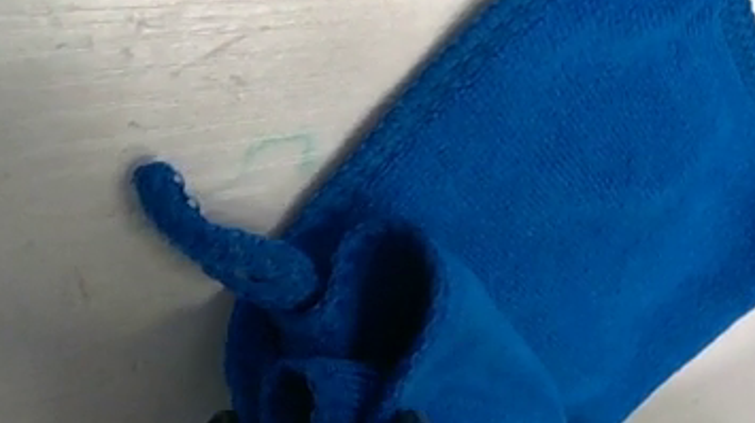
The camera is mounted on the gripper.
**The royal blue towel at (x=592, y=183), left of the hand or right of it?
(1) right (2) left**
(1)

**How much does the wrist need to advance for the fingertips to be even with the royal blue towel at (x=592, y=183)?
(1) 86 millimetres (2) 49 millimetres**
(2)

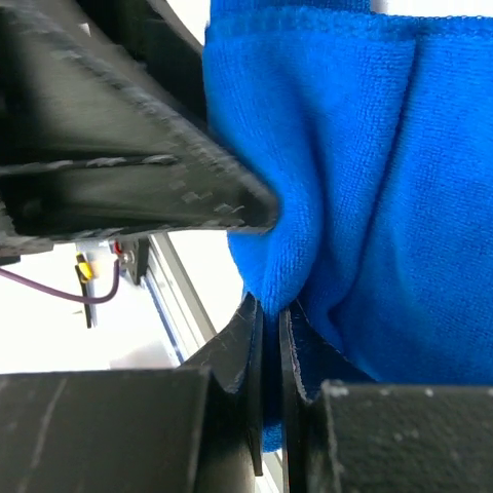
**The blue towel at (x=424, y=148), left of the hand or right of it?
(1) right (2) left**
(1)

**How much does the wrist need to advance for the fingertips to be even with the blue towel at (x=424, y=148)?**
11 millimetres

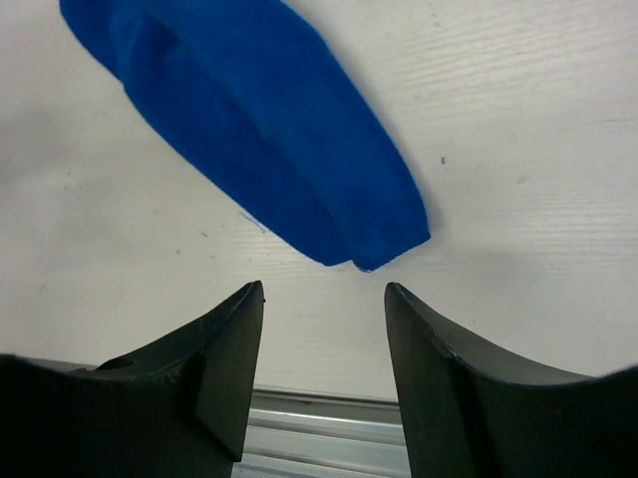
**The royal blue towel at (x=235, y=80), left of the hand or right of it?
(1) right (2) left**
(2)

**How much does the wrist need to advance for the fingertips to be even with the royal blue towel at (x=235, y=80)?
(1) 36 millimetres (2) 143 millimetres (3) 18 millimetres (4) 72 millimetres**
(2)

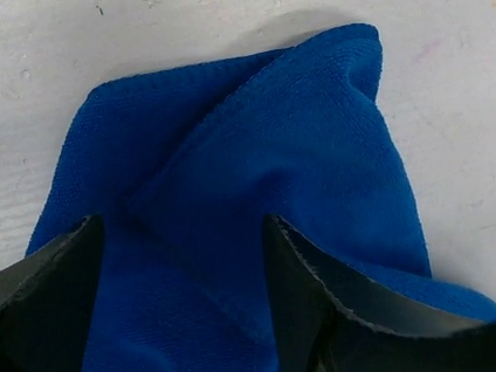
**How much does the wrist need to advance for the fingertips to be even with the blue towel at (x=181, y=153)?**
21 millimetres

